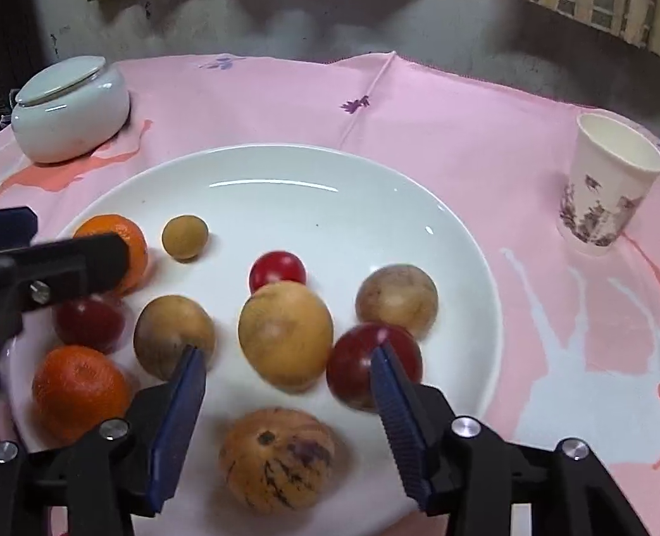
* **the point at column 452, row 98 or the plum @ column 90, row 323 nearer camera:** the plum @ column 90, row 323
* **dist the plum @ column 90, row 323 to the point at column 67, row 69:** 30.6 cm
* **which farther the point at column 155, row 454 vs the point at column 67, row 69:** the point at column 67, row 69
